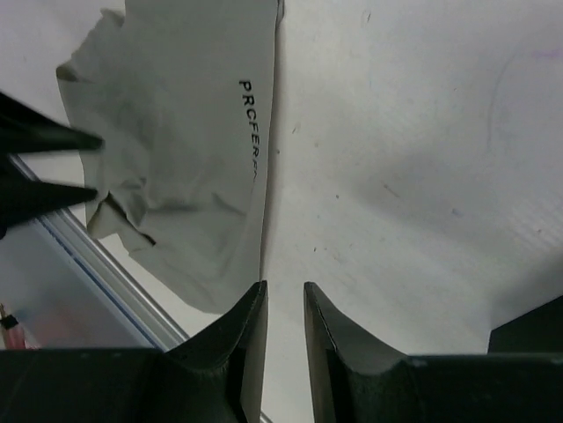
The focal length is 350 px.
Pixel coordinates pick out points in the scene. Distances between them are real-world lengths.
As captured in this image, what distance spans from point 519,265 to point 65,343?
0.73m

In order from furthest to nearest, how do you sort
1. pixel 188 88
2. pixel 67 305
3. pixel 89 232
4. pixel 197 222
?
1. pixel 67 305
2. pixel 89 232
3. pixel 197 222
4. pixel 188 88

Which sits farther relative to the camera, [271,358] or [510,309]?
[271,358]

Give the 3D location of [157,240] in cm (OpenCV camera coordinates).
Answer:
(-12.4, 2.2, 32.5)

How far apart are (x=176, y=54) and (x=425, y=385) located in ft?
0.79

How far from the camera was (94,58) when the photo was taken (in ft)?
0.89

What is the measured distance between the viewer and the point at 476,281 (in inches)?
6.83

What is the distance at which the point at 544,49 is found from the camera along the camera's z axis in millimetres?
126

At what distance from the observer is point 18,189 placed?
20.1cm

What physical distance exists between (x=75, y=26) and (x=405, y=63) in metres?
0.26

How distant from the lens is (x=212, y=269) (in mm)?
294

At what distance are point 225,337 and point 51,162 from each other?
0.40m

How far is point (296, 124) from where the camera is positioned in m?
0.20

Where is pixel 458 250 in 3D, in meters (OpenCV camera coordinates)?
(0.085, 0.017, 0.172)

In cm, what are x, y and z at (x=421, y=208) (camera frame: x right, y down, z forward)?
(6.7, -0.4, 17.4)

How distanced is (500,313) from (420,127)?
102mm

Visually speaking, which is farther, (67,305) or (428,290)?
(67,305)

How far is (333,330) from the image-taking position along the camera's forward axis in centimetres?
8.7

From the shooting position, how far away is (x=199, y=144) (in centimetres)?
24.3

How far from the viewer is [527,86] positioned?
5.21 inches

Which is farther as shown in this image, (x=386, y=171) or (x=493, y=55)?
(x=386, y=171)

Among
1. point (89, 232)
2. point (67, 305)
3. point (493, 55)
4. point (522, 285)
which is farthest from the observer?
point (67, 305)

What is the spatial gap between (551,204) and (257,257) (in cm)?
17.8
